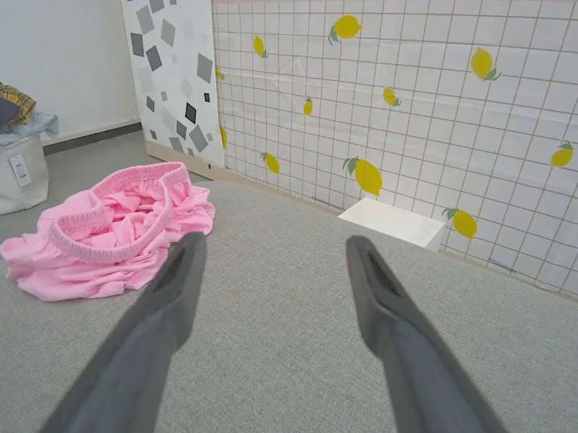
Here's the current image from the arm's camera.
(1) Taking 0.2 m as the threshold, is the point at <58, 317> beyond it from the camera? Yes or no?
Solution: yes
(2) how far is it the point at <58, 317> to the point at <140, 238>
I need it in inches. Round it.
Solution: Around 4 in.
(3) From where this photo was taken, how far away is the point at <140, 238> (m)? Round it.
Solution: Maybe 0.34 m.
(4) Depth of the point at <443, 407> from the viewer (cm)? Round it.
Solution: 7 cm, roughly.
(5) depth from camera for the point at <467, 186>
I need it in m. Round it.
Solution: Depth: 0.85 m.
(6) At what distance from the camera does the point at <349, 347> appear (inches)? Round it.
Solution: Maybe 11 in.
